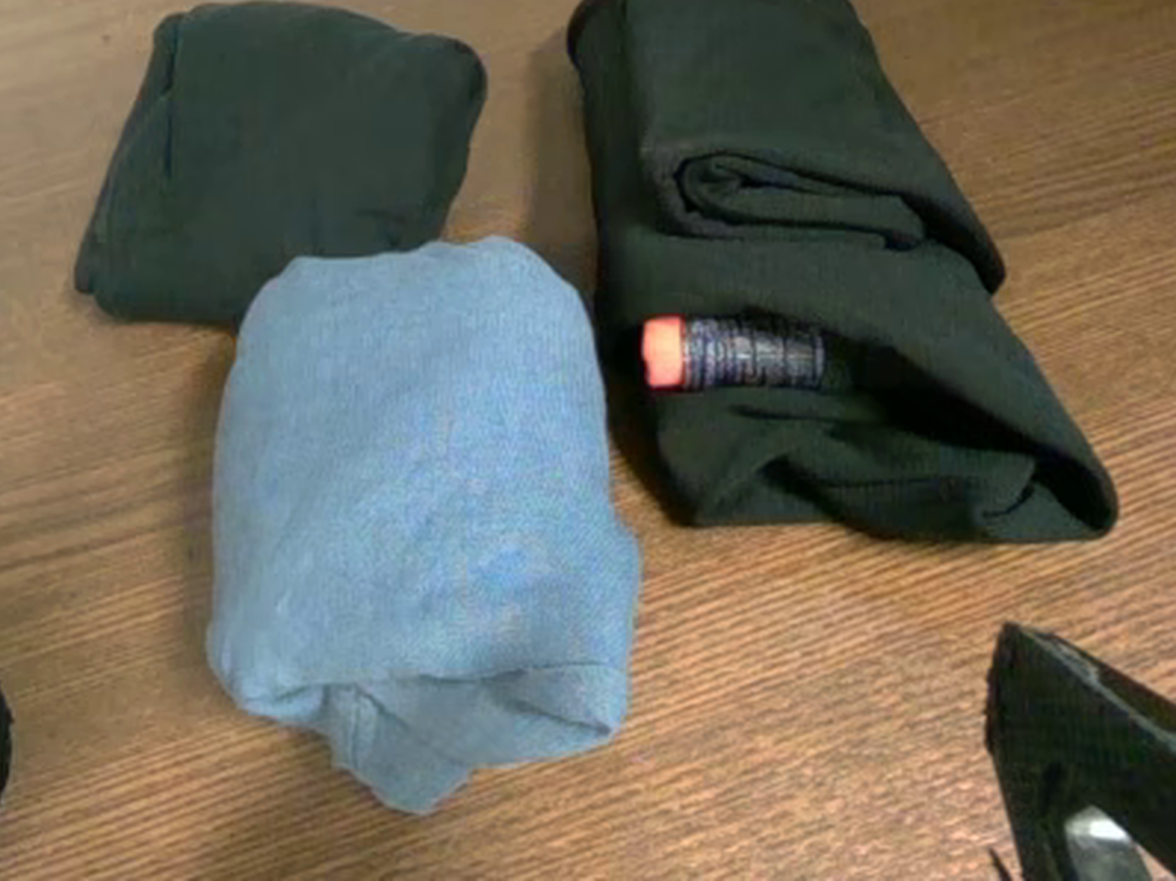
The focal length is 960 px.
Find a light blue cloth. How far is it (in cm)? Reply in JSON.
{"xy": [424, 604], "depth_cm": 18.2}
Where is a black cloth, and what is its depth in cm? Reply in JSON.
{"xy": [784, 211], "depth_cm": 25.7}
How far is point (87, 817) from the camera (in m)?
0.218
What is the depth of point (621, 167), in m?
0.287
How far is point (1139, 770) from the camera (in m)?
0.064
